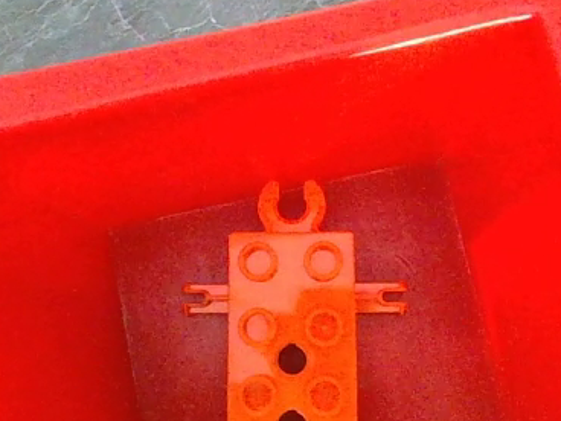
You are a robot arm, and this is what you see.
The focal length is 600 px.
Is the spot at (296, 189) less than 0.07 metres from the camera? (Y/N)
N
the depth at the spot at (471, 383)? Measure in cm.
Roughly 15.6 centimetres from the viewpoint.
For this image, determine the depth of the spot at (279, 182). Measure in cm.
Around 15.8 centimetres.
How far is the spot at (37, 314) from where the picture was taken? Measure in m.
It's roughly 0.118 metres from the lens.
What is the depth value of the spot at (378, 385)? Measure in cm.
About 15.8 centimetres.
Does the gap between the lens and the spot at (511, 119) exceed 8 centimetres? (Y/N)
Y
